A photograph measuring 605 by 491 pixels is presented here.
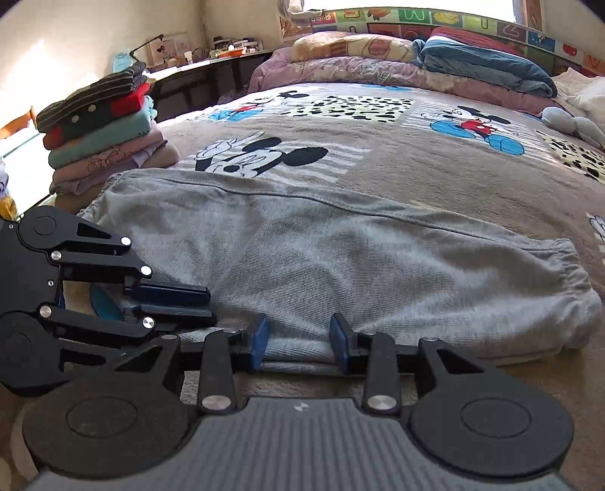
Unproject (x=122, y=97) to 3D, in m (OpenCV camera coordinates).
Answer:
(-0.272, -0.243, 0.321)

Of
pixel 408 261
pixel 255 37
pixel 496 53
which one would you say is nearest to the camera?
pixel 408 261

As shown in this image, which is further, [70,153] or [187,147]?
[187,147]

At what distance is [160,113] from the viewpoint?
1.615 meters

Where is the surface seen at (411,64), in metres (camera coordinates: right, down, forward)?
(0.430, -0.724, 0.831)

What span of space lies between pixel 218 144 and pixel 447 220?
0.418 metres

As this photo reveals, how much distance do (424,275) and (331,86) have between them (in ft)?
3.116

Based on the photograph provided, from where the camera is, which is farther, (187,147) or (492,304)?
(187,147)

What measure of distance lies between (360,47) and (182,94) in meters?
1.377

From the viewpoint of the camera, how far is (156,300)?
0.159 m

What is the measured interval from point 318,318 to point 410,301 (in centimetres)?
5.8

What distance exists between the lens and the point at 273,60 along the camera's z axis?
121.7 centimetres

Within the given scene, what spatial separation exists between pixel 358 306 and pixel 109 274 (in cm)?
15.5

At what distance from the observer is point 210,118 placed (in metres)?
0.717

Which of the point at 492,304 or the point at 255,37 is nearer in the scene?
the point at 492,304

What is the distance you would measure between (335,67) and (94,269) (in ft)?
3.827

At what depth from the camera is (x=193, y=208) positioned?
0.259 m

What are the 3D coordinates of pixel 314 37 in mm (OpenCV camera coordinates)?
(73, -1042, 1053)

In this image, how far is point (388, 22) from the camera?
103.1 centimetres

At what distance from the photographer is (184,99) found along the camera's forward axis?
5.669 feet

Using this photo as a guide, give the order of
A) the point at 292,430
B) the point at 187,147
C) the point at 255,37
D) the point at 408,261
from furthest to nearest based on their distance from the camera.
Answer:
the point at 255,37 > the point at 187,147 > the point at 408,261 > the point at 292,430

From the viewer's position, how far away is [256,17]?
1380mm

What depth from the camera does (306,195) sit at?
10.20 inches
